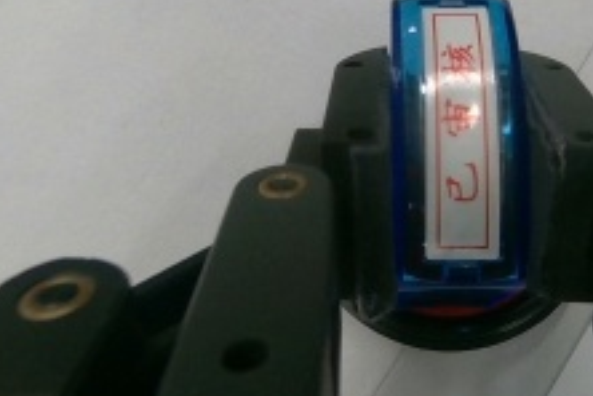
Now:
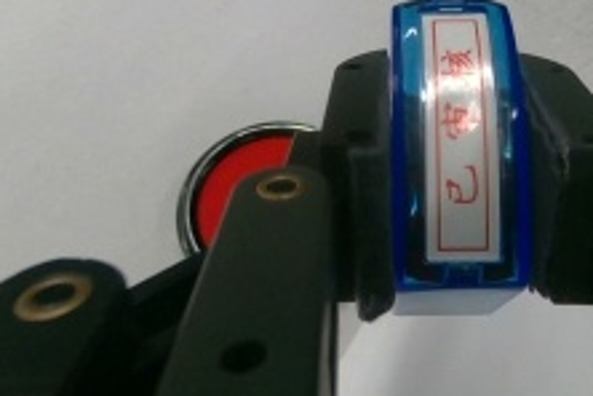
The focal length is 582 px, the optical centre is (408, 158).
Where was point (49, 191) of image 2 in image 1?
[135, 155]
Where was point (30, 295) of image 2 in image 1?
on the gripper
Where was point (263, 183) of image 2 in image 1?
on the gripper
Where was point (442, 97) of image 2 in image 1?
moved
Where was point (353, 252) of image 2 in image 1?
on the gripper
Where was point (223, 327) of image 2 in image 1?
on the gripper
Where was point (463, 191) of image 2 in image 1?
moved
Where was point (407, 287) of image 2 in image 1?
on the gripper
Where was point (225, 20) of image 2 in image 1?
out of view
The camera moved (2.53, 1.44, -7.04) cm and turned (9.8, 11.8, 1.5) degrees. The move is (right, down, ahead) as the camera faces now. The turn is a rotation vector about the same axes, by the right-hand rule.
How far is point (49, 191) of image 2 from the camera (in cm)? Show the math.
Same point in image 1: (135, 155)
Lens distortion: small
With the camera's turn undone = (135, 155) rotated by (-9.8, -11.8, -1.5) degrees = (-34, 272)
Shift in x = -34 - 49 = -83 px
Pixels from centre = -34 - 408 = -442 px
Depth = (focal length · move right - pixels from centre · move ahead) / shift = (582 · 2.53 - (-442) · (-7.04)) / (-83) = (1472.46 - 3111.68) / (-83) = -1639.22 / (-83) = 19.7 cm
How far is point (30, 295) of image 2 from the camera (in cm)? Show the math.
Same point in image 1: it moves with the camera, so can't triangulate
Depth by eye ≈ 6.1 cm
